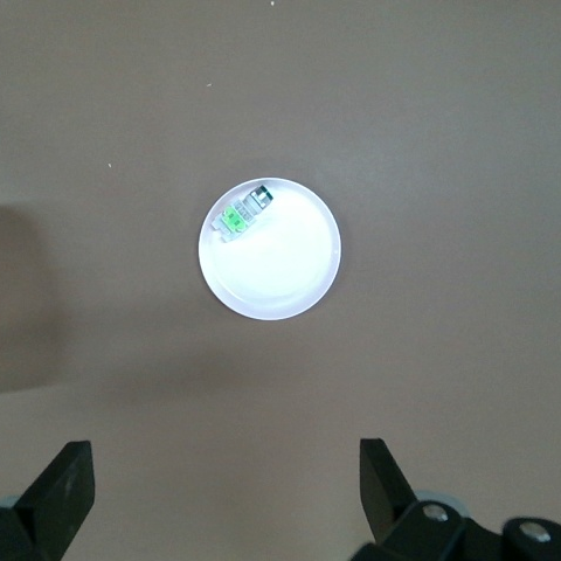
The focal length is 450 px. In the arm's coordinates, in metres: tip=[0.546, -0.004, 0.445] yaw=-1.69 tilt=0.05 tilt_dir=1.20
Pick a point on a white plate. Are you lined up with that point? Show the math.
White plate: at (270, 274)
Where the gripper would land: (262, 292)
Error right in the picture ~ 0.011 m
Error up in the picture ~ 0.025 m
Picture right, in the arm's axes = (cos(yaw), sin(yaw)) = (cos(-1.69), sin(-1.69)) = (-0.119, -0.993)
Picture up, in the arm's axes = (-sin(yaw), cos(yaw)) = (0.993, -0.119)
Move = error right * picture right + error up * picture up = 0.011 * (-0.119, -0.993) + 0.025 * (0.993, -0.119) = (0.024, -0.014) m
New position = tip + move = (0.546, -0.004) + (0.024, -0.014) = (0.570, -0.018) m
Length of the move = sqrt(0.024**2 + (-0.014)**2) = 0.028 m
Lined up (within 0.02 m)? 0.028 >= 0.02, so no
